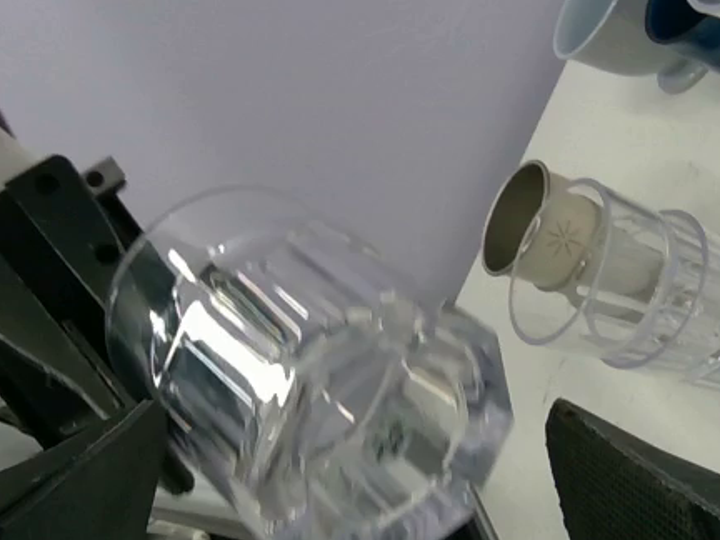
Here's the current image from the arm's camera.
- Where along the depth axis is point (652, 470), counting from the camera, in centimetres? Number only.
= 9
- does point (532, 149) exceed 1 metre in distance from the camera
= no
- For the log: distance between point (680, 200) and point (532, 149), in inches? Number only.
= 11
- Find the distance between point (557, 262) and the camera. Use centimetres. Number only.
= 40
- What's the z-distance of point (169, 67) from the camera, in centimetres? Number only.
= 70
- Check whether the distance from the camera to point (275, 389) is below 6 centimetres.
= no
